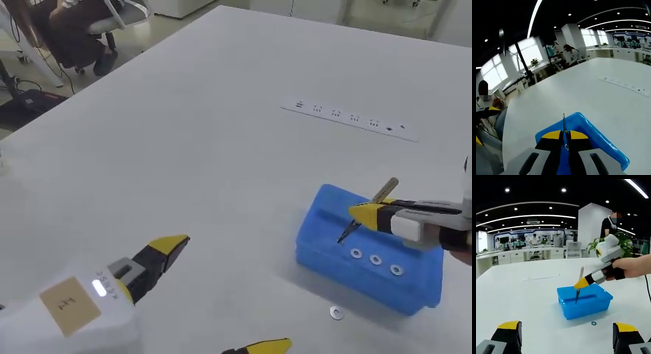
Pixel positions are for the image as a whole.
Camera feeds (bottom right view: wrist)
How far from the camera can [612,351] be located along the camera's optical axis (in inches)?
5.26

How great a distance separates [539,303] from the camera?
0.342 m

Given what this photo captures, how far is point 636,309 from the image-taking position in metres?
0.267

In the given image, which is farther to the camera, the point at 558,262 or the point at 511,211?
the point at 511,211

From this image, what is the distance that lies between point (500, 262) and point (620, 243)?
9.009ft

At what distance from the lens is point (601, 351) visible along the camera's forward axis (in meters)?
0.141

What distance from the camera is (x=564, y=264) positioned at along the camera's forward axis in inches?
36.86

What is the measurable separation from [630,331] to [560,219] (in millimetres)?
5699

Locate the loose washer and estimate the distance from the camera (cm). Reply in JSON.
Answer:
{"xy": [594, 323], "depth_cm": 23.9}

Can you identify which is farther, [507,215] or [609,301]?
[507,215]

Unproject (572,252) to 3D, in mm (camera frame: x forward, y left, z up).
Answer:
(2977, -261, 421)

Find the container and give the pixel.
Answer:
(584,301)

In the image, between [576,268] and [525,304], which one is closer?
[525,304]

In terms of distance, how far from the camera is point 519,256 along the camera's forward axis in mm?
2468

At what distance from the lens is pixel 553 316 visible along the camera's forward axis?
0.270 meters

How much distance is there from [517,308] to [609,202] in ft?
12.557

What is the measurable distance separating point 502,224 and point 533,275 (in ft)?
20.449

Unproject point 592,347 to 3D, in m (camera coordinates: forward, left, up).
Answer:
(0.158, -0.066, -0.186)

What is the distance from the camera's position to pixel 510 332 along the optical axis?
0.066 meters
